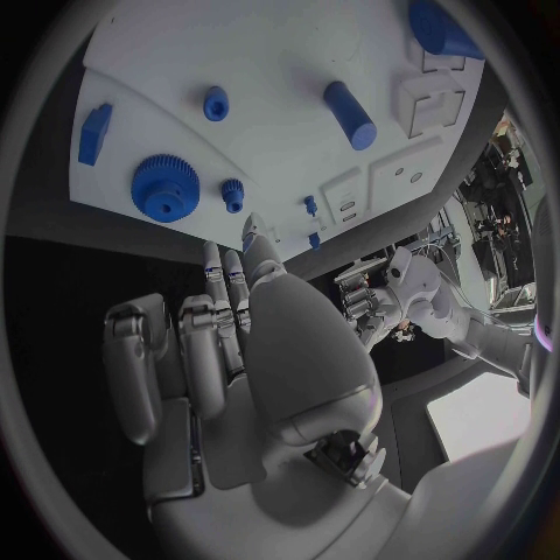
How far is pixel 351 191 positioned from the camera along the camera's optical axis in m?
0.18

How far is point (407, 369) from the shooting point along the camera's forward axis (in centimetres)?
222.6

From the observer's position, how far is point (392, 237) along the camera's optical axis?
1.490 feet

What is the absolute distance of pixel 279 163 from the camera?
120 millimetres

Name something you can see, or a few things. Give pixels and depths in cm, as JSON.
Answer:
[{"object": "small pinion", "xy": [233, 194], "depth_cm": 12.9}, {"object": "gear", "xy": [165, 188], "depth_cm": 9.2}]

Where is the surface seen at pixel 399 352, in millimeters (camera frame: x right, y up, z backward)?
(2400, -1125, -2362)

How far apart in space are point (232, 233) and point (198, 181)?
3.73 inches

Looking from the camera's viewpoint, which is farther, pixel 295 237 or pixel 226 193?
pixel 295 237

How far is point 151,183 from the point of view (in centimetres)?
8.9

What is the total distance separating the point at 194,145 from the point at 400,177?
0.810 feet

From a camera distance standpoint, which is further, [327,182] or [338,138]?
[327,182]

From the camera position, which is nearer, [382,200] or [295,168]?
[295,168]

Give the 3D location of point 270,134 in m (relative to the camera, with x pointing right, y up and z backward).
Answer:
(-0.004, 0.080, -0.091)

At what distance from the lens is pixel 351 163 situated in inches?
5.39

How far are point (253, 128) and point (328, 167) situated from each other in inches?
3.49

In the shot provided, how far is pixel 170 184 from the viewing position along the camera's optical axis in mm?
95

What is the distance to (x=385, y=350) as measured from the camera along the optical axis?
2.49m

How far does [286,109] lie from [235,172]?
63 millimetres
